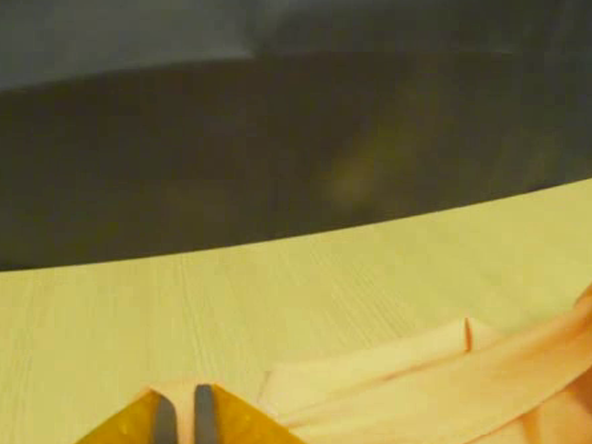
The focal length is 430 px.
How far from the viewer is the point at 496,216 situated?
464mm

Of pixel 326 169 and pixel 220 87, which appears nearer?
pixel 220 87

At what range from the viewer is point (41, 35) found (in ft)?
0.891

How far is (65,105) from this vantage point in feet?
1.000

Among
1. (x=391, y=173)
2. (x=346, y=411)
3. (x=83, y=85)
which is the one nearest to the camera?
(x=346, y=411)

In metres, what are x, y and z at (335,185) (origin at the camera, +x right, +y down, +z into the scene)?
(0.040, -0.040, 0.421)

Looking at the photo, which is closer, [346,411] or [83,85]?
[346,411]

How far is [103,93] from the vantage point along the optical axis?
0.311m

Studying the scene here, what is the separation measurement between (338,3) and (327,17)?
0.067ft

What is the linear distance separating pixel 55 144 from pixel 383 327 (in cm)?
31.9

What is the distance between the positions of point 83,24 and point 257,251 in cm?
27.4

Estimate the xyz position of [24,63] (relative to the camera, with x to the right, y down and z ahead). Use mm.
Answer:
(-217, -152, 276)

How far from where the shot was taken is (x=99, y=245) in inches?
14.63

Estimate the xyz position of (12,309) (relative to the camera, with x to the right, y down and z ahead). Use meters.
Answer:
(-0.224, 0.086, 0.282)

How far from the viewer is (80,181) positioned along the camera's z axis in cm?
33.9

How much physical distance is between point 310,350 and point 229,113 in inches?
9.03

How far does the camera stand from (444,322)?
1.025 feet

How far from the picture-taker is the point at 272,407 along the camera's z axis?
231mm

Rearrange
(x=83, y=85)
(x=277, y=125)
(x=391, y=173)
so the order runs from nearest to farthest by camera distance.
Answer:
(x=83, y=85), (x=277, y=125), (x=391, y=173)

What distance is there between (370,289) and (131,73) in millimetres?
283

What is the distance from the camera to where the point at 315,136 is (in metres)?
0.391

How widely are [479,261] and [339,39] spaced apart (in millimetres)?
266
